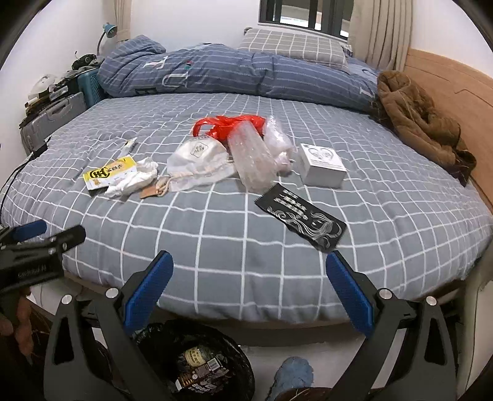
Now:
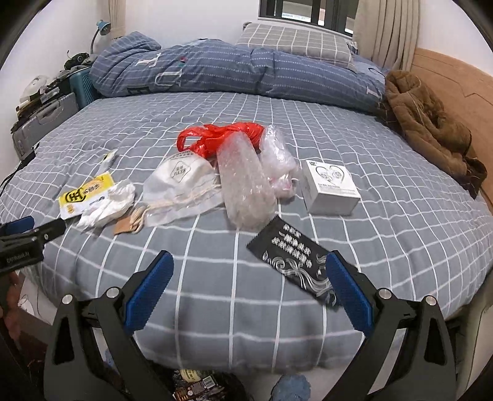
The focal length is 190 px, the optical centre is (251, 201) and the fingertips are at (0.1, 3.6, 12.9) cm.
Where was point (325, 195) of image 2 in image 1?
[316, 167]
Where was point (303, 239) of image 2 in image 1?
[300, 200]
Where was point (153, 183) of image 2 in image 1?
[175, 159]
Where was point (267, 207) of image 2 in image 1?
[271, 175]
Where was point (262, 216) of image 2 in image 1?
[266, 181]
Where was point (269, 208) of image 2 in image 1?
[271, 176]
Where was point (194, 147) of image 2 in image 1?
[208, 134]
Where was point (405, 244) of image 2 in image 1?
[390, 212]
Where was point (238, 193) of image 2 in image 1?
[248, 163]
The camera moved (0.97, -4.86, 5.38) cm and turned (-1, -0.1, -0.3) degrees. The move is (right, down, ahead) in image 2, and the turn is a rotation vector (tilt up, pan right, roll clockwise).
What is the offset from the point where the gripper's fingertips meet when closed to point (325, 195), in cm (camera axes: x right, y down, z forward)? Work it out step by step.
In image 1: (316, 167)
Lens distortion: small
Corrected for the turn = (316, 167) rotated by (1, 0.1, 0.3) degrees = (317, 164)
Parallax in y = 164 - 195 = -31 px
Pixels from centre = 164 - 201 = -37 px
Depth = (focal length * move down - pixels from centre * move ahead) / parallax = (190 * (-4.86) - (-37) * 5.38) / (-31) = (-923.4 - (-199.06)) / (-31) = -724.34 / (-31) = 23.4 cm
Right of the camera: about 9.7 cm
Down from the camera: about -0.8 cm
From the fingertips = (right, down, depth) - fingertips = (9.7, -0.8, 23.4) - (0.1, 3.6, 12.9) = (9.6, -4.4, 10.5) cm
Is that point where the fingertips would close? no
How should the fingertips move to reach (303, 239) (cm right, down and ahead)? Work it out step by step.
In image 1: (300, 200)
Lens distortion: small
Corrected for the turn = (300, 200) rotated by (1, 0.1, 0.3) degrees = (300, 197)
Parallax in y = 197 - 239 = -42 px
Pixels from centre = 197 - 201 = -4 px
Depth = (focal length * move down - pixels from centre * move ahead) / parallax = (190 * (-4.86) - (-4) * 5.38) / (-42) = (-923.4 - (-21.52)) / (-42) = -901.88 / (-42) = 21.5 cm
Right of the camera: about 6.2 cm
Down from the camera: about 4.6 cm
From the fingertips = (right, down, depth) - fingertips = (6.2, 4.6, 21.5) - (0.1, 3.6, 12.9) = (6.1, 1.0, 8.6) cm
Is that point where the fingertips would close? no
